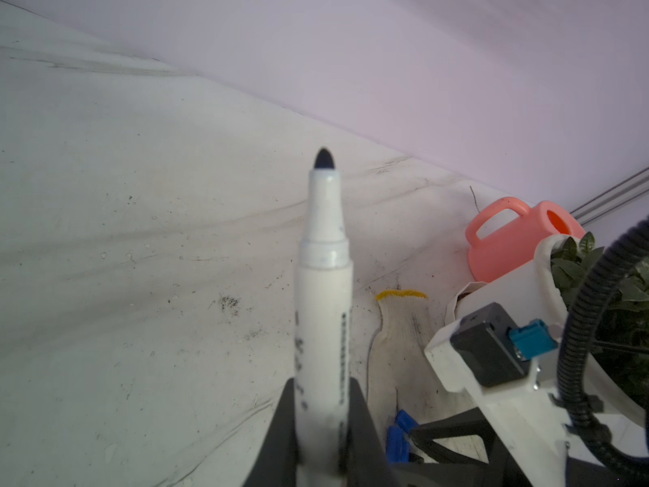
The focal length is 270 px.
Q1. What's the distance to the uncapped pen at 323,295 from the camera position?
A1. Around 5.8 cm.

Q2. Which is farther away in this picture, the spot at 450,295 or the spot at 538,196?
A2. The spot at 538,196.

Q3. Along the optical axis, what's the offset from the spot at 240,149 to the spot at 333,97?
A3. Around 6.5 cm.

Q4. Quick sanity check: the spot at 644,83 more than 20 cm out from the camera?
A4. Yes.

